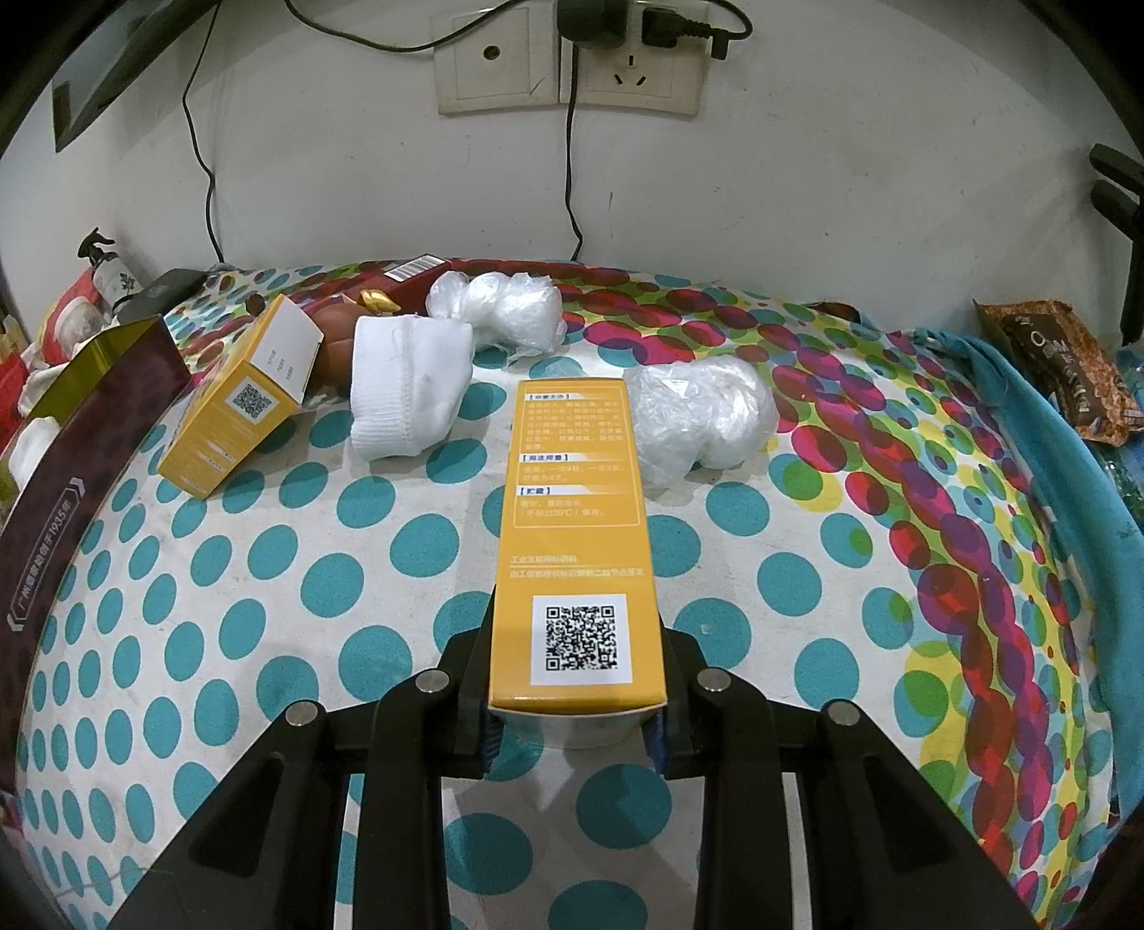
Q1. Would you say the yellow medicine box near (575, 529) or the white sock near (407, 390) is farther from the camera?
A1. The white sock.

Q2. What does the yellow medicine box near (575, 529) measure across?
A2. 3.1 cm.

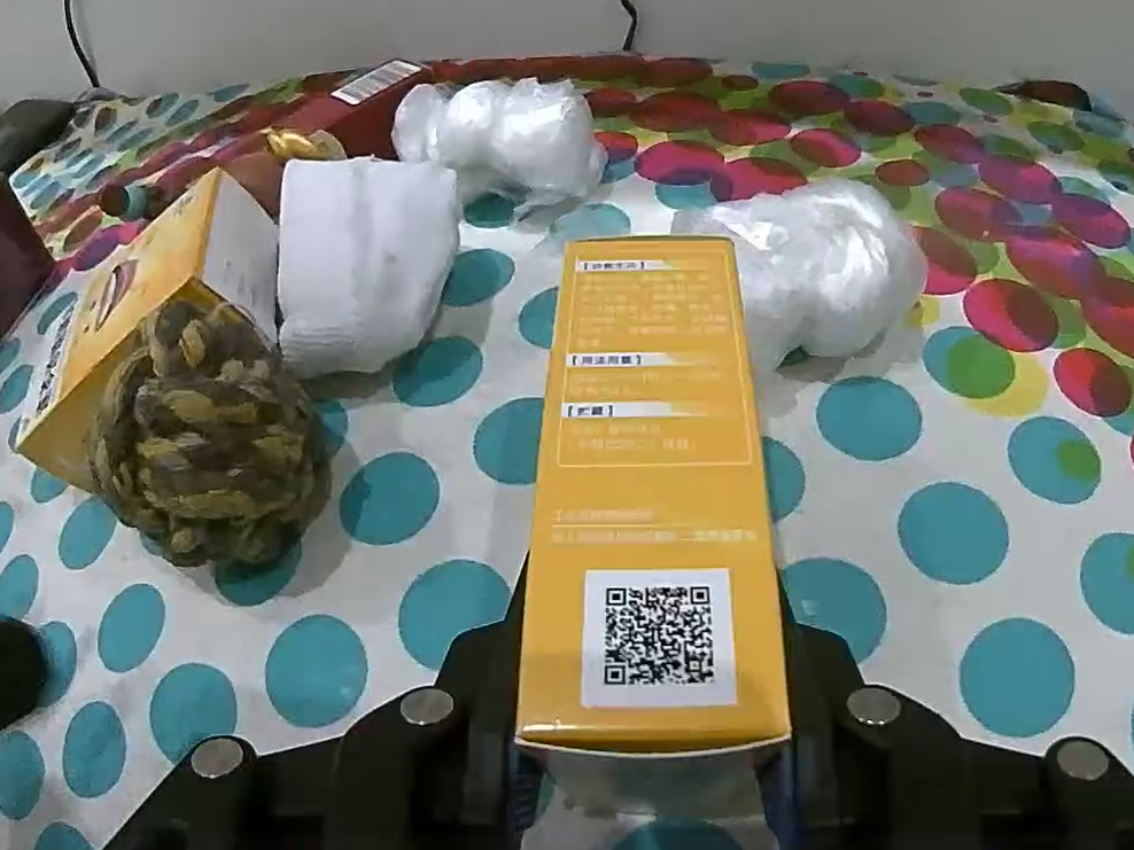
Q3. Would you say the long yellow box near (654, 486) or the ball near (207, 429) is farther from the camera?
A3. The ball.

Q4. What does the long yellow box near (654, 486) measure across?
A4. 2.9 cm.

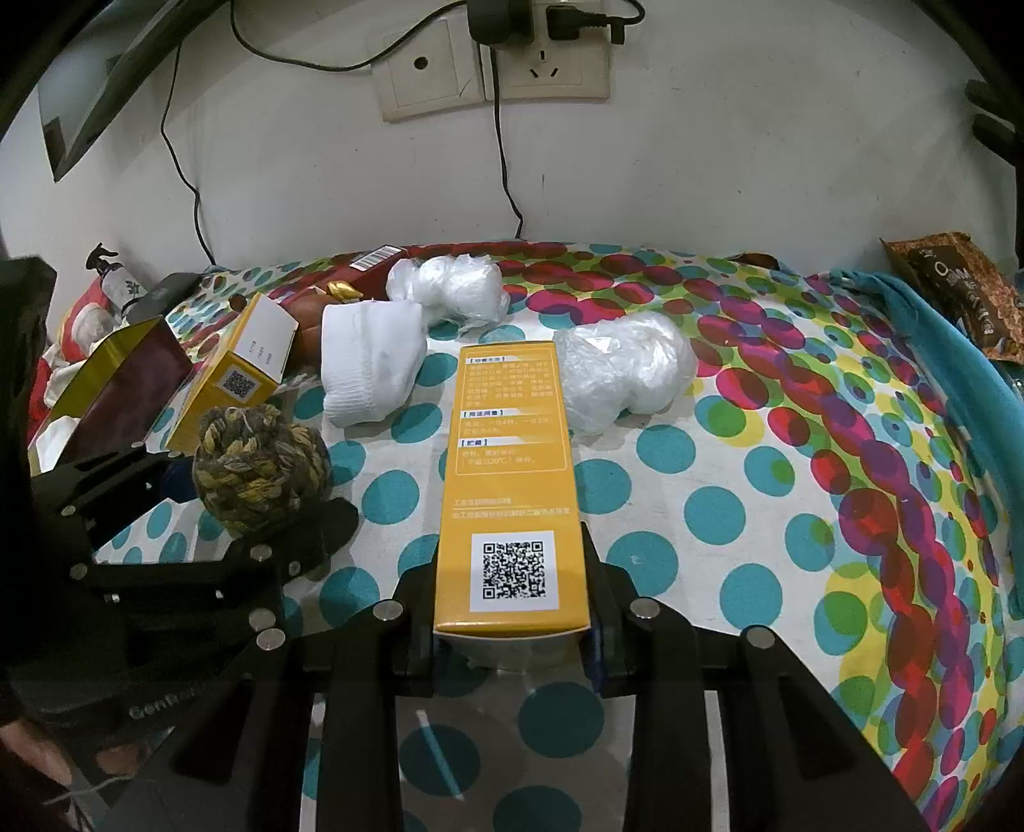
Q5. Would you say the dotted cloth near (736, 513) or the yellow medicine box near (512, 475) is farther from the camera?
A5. The dotted cloth.

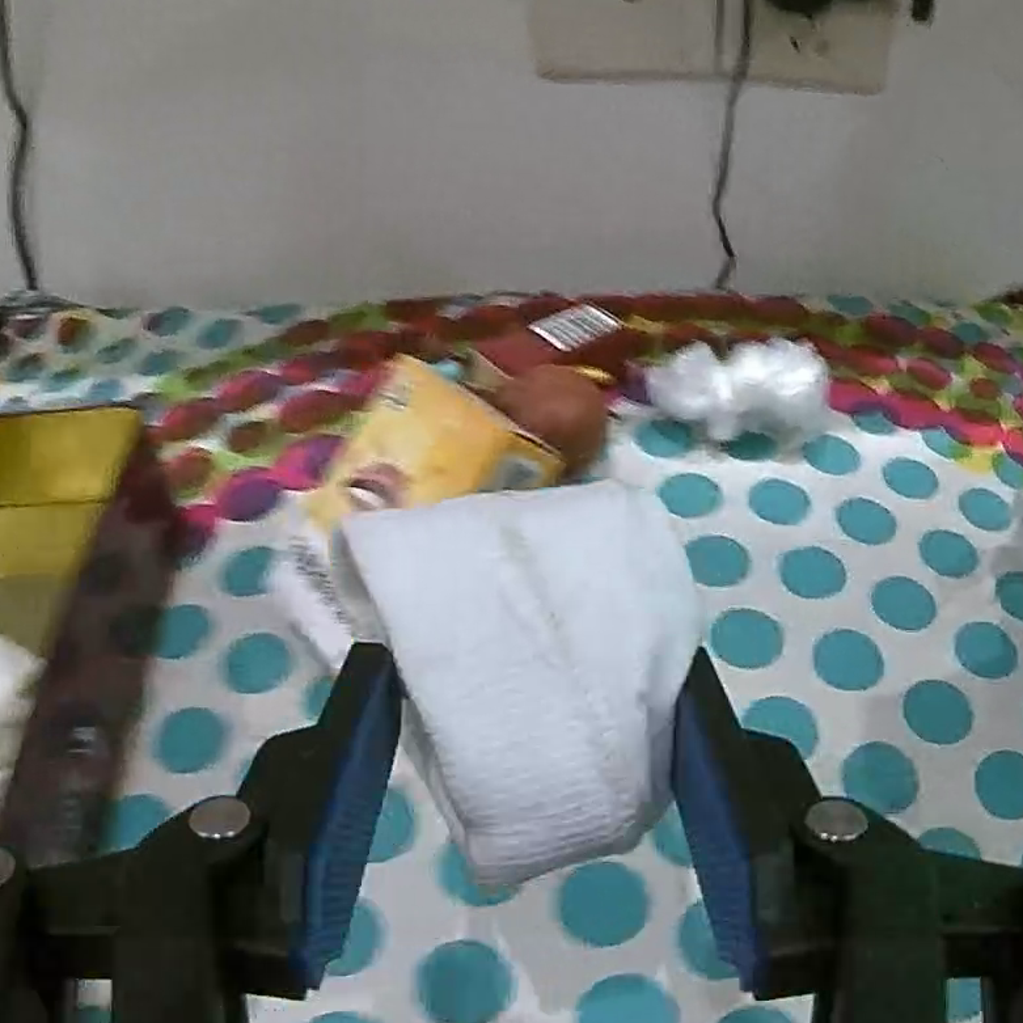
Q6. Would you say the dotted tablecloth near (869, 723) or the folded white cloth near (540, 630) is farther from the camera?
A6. The dotted tablecloth.

